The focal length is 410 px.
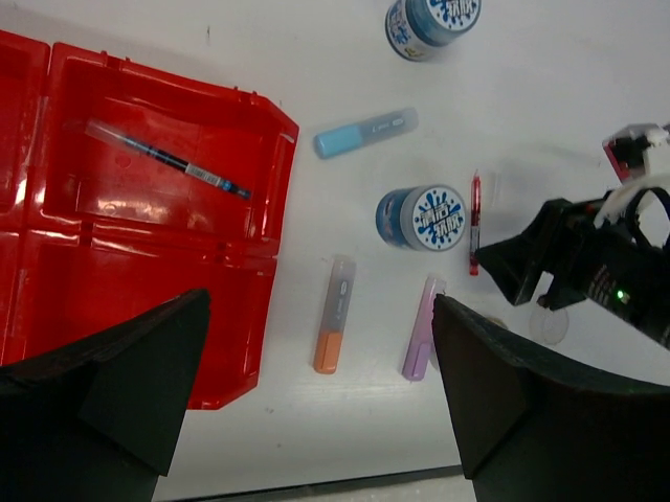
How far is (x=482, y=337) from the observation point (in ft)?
0.32

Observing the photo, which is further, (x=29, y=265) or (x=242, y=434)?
(x=242, y=434)

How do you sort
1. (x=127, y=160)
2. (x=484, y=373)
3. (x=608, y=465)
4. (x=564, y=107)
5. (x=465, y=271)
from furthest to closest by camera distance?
(x=564, y=107), (x=465, y=271), (x=127, y=160), (x=484, y=373), (x=608, y=465)

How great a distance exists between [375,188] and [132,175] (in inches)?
9.08

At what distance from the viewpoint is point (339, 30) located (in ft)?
1.33

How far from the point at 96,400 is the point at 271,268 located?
282 mm

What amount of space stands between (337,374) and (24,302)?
283 mm

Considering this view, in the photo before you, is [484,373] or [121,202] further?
[121,202]

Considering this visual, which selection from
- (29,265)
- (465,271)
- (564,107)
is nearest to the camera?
(29,265)

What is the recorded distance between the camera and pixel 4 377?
7.0cm

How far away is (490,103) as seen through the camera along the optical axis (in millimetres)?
476

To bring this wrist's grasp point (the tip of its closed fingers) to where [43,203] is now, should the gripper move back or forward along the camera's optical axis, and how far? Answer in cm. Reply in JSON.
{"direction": "forward", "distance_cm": 11.3}

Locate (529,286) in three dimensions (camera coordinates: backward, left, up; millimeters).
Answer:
(-360, -171, -28)

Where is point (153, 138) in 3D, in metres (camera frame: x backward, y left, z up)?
(-0.350, 0.156, 0.099)

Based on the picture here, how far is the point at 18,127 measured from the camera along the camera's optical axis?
0.836 feet

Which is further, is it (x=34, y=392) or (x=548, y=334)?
(x=548, y=334)

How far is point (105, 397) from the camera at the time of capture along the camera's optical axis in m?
0.08

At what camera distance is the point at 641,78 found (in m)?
0.56

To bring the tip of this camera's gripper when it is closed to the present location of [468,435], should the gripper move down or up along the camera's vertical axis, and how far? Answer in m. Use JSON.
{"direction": "down", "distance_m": 0.031}

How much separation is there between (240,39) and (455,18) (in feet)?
0.65

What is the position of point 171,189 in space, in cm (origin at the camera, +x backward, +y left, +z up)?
(-35.9, 14.3, 5.7)

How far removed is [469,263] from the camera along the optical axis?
1.585 feet

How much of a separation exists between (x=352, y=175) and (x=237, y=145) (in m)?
0.12

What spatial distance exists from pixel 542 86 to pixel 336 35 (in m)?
0.27

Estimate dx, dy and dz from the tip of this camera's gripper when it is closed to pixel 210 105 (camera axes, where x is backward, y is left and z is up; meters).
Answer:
(-0.169, 0.091, 0.133)

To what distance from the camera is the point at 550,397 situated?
0.07m

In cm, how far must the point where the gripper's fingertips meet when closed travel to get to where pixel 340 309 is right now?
27.2
